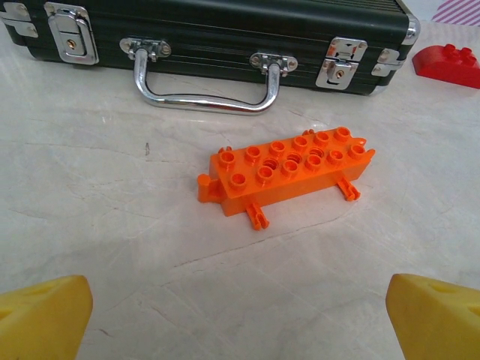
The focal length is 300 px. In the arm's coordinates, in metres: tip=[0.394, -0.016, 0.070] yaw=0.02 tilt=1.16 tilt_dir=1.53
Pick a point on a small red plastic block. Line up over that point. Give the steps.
Small red plastic block: pixel (447, 64)
Where the gripper would land: (222, 332)
Error right in the image: about 0.209 m
Error up in the image: about 0.232 m
Image right, in the arm's axes = (cos(yaw), sin(yaw)) = (cos(0.02), sin(0.02)) = (1.000, 0.020)
Image up, in the arm's axes = (-sin(yaw), cos(yaw)) = (-0.020, 1.000)
Move = error right * image right + error up * image up = 0.209 * (1.000, 0.020) + 0.232 * (-0.020, 1.000) = (0.204, 0.236) m
New position = tip + move = (0.394, -0.016) + (0.204, 0.236) = (0.598, 0.220) m
Length of the move = sqrt(0.204^2 + 0.236^2) = 0.312 m
Lined up before the move (within 0.02 m)? 0.312 >= 0.02, so no
